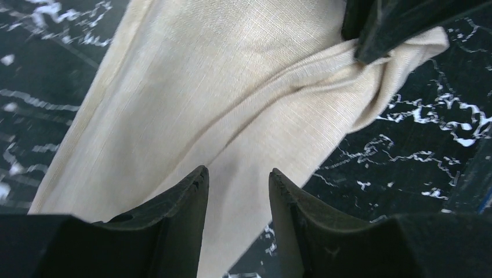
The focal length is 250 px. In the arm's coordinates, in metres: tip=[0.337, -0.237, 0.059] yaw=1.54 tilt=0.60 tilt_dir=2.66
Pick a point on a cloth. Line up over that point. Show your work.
Cloth: at (232, 90)
Where the gripper would land: (224, 151)
Offset right in the picture ≈ 0.006 m
Offset up in the picture ≈ 0.042 m
Picture right, in the arm's axes = (cos(yaw), sin(yaw)) = (cos(1.54), sin(1.54)) = (0.031, 1.000)
Picture up, in the arm's axes = (-sin(yaw), cos(yaw)) = (-1.000, 0.031)
Move = offset right * picture right + offset up * picture up = 0.006 * (0.031, 1.000) + 0.042 * (-1.000, 0.031) = (-0.042, 0.007) m
New position = tip + move = (0.337, -0.237) + (-0.042, 0.007) = (0.295, -0.230) m
Length of the move = sqrt((-0.042)^2 + 0.007^2) = 0.043 m
Lined up before moving (within 0.02 m)? 0.043 >= 0.02, so no
